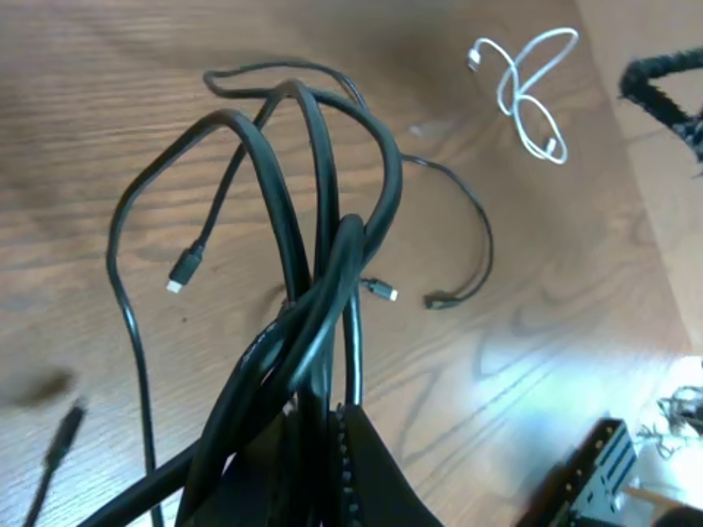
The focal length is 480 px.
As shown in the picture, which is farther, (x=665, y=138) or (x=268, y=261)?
(x=665, y=138)

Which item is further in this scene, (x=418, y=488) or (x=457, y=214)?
(x=457, y=214)

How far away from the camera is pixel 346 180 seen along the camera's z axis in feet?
1.405

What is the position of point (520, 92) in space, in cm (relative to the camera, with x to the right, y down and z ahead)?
(22.6, -22.9, 65.6)

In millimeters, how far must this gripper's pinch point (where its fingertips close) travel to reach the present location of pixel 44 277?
240

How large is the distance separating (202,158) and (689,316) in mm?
913

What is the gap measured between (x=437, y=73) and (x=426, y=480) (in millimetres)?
424

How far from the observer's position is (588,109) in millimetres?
788

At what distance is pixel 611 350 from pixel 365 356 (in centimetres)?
45.9

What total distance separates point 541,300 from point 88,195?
0.514 metres

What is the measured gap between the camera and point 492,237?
558mm

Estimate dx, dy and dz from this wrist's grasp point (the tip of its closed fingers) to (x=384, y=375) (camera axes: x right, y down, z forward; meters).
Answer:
(0.036, 0.064, 0.323)

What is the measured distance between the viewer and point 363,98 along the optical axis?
1.508ft

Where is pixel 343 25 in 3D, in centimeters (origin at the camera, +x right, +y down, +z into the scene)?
(-0.9, -23.0, 45.9)

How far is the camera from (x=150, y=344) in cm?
29.5

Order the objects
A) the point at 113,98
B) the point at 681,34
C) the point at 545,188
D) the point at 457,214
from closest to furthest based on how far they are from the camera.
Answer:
the point at 113,98 < the point at 457,214 < the point at 545,188 < the point at 681,34

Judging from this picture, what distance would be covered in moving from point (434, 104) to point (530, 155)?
0.189 metres

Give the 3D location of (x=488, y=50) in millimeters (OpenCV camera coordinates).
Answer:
(174, -273, 623)

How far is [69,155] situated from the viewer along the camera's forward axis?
0.282m

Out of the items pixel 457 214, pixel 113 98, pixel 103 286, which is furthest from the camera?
pixel 457 214

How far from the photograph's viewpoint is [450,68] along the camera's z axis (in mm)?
561

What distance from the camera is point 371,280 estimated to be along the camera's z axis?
0.423 m

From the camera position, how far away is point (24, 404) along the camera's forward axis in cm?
24.6

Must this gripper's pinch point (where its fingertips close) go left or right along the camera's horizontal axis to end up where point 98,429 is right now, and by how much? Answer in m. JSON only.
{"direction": "left", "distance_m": 0.141}

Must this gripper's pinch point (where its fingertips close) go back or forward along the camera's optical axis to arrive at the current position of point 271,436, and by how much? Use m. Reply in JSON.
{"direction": "back", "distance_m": 0.018}

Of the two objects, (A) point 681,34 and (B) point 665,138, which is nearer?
(A) point 681,34

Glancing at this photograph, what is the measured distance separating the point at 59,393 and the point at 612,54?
0.936m
